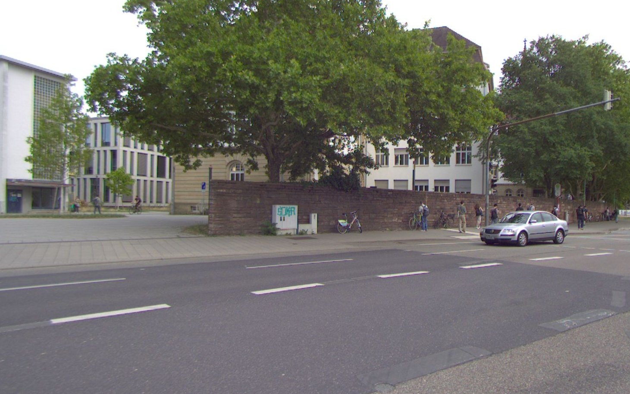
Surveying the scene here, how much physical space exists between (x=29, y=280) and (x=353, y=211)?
15.6m

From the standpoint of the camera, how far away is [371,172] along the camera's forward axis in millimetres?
49580

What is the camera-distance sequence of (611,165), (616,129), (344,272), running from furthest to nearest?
(611,165) > (616,129) > (344,272)

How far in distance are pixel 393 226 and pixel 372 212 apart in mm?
1380

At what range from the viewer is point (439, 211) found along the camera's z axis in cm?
2690

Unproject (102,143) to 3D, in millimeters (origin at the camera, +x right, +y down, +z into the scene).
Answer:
(-30280, -7348, 63633)

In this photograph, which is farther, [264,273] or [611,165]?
[611,165]

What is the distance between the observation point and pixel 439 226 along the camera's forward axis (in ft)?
80.6

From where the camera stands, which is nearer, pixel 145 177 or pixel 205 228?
pixel 205 228

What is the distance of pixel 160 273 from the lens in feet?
29.3

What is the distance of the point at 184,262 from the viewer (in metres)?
10.8

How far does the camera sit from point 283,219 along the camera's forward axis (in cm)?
1982

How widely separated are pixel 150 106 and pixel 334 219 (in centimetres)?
1029

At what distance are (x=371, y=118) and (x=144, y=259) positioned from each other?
30.5 ft

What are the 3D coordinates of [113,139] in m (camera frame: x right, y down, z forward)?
(-28.50, -7.81, 62.98)

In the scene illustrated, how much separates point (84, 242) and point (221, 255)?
5.20 m

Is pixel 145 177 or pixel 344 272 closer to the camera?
pixel 344 272

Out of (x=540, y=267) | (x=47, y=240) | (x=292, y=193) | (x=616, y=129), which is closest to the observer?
(x=540, y=267)

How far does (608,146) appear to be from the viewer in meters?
34.4

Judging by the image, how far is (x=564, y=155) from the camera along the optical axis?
106 feet

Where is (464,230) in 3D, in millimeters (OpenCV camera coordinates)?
(8286, 1758, 22921)

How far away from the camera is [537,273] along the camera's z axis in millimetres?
8528

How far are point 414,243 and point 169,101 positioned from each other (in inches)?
520
